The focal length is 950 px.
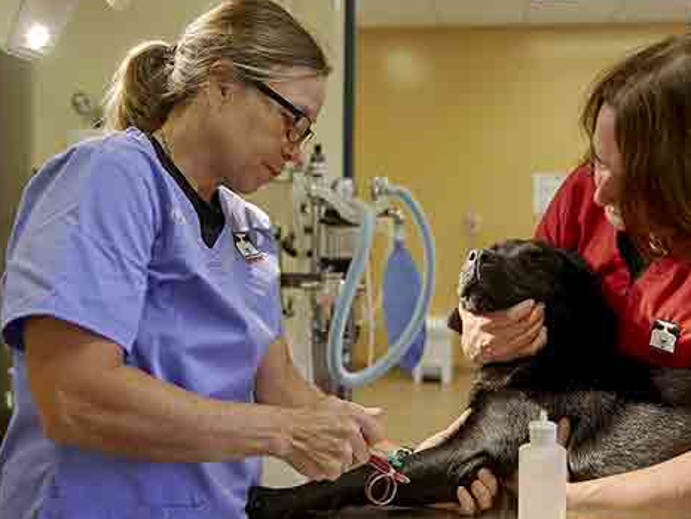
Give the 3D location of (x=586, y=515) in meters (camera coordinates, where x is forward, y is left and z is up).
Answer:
(1.01, -0.26, -0.28)

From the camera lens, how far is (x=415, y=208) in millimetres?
2235

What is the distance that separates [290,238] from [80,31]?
2.44 feet

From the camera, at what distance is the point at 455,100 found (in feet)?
19.6

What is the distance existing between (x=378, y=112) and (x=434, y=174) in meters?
0.54

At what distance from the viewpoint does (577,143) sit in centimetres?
585

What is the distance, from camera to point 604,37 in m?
5.80

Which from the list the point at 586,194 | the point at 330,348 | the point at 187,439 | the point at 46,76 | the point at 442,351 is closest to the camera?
the point at 187,439

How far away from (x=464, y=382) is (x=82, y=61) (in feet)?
11.2

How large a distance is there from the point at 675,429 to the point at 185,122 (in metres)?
0.65

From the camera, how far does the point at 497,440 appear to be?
1.14m

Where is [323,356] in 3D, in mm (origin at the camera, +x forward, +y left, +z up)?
(2522, 58, -255)

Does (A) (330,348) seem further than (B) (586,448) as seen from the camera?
Yes

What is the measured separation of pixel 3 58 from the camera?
254cm

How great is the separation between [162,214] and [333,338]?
1.18 meters

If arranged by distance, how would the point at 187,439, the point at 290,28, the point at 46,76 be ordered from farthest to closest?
the point at 46,76
the point at 290,28
the point at 187,439

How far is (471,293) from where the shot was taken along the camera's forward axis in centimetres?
121

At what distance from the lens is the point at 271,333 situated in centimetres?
117

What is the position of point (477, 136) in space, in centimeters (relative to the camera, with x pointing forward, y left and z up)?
(597, -83, 78)

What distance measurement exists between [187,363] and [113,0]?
59 centimetres

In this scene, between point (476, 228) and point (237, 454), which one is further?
point (476, 228)

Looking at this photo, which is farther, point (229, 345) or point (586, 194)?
point (586, 194)

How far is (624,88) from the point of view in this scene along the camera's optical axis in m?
1.04
